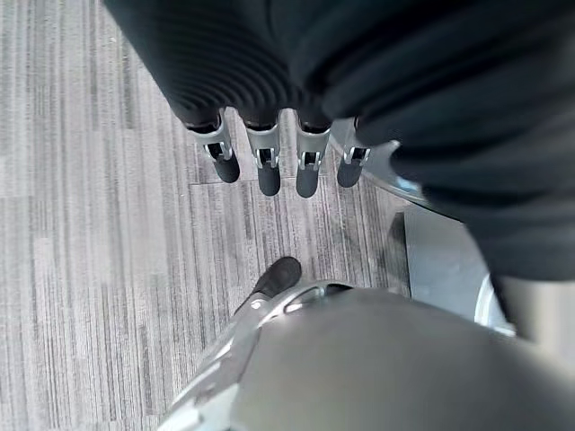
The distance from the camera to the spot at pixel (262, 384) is 4.5 inches.
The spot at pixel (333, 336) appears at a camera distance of 4.9 inches.
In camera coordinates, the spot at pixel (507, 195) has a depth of 2.9 inches.
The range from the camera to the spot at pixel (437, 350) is 4.1 inches.
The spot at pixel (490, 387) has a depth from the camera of 3.3 inches.
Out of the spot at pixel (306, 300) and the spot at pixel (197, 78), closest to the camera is the spot at pixel (197, 78).
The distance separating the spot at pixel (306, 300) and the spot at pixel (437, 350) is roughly 4.3 inches.
